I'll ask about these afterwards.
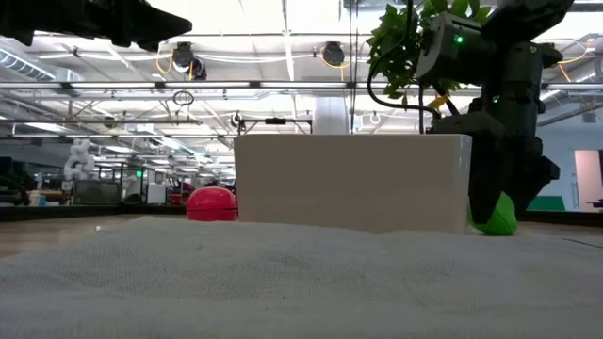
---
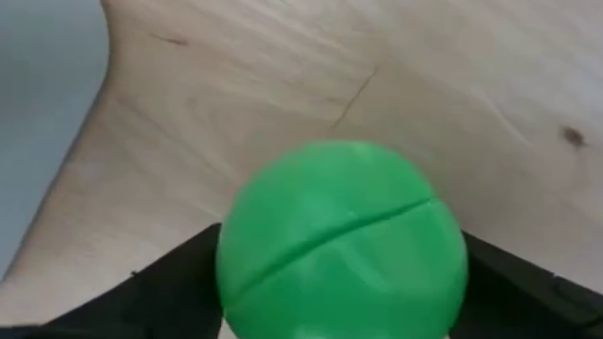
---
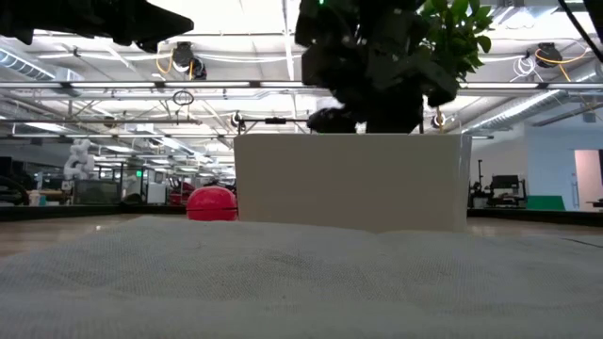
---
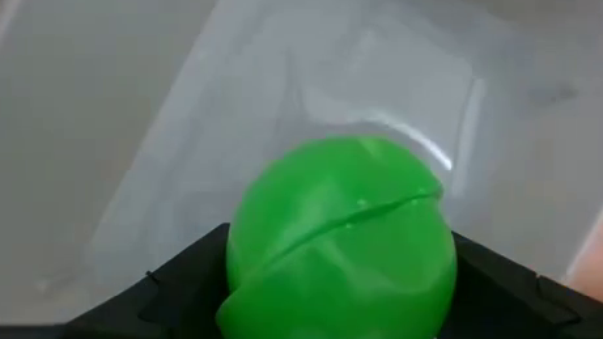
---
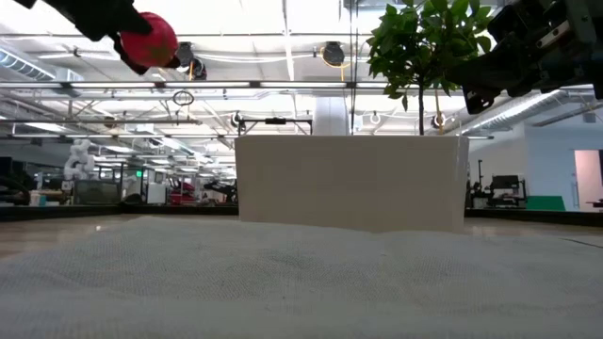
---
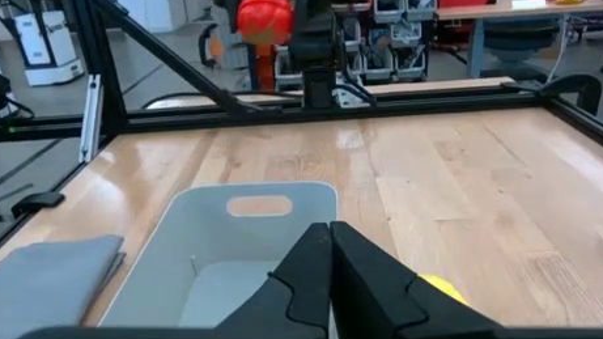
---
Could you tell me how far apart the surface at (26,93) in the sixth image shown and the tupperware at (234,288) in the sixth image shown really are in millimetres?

4084 mm

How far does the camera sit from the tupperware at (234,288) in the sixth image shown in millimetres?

368 mm

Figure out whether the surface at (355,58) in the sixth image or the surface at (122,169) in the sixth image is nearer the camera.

The surface at (122,169) in the sixth image

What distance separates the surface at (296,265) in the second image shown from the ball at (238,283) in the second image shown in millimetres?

12 mm

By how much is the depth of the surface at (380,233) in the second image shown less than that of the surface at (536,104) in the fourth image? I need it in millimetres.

81 mm

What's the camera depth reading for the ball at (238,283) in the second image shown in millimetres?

78 mm

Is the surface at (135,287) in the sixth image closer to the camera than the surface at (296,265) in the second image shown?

No

